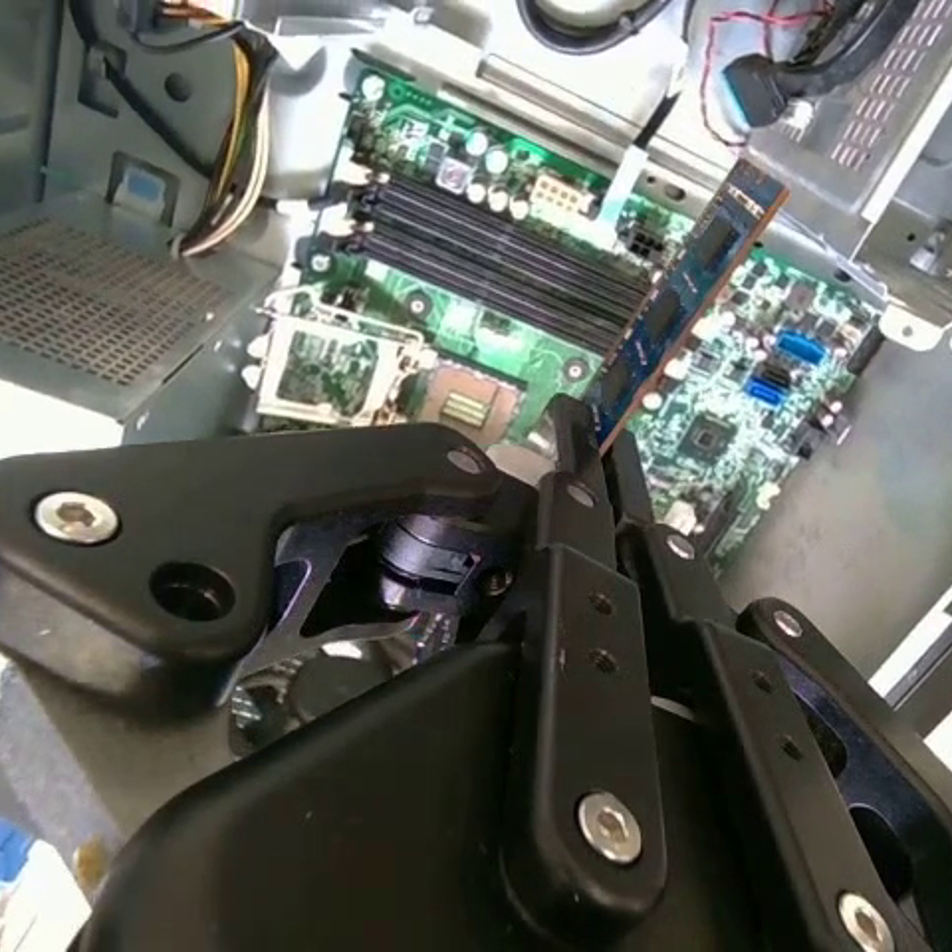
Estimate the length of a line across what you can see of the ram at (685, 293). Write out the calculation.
Real size ≈ 5.6 cm
Opposite edges: (599, 423), (765, 174)
Size in the image = sqrt((765 - 599)^2 + (423 - 174)^2) = 299 px
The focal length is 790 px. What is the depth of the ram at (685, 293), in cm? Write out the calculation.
Depth = focal length * real size / size in the image = 790 * 5.6 / 299 = 14.8 cm
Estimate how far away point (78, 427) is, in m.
0.209
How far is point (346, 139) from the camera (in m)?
0.301
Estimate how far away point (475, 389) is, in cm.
35.7
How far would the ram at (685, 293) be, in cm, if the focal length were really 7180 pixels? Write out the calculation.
Depth = focal length * real size / size in the image = 7180 * 5.6 / 299 = 134.5 cm
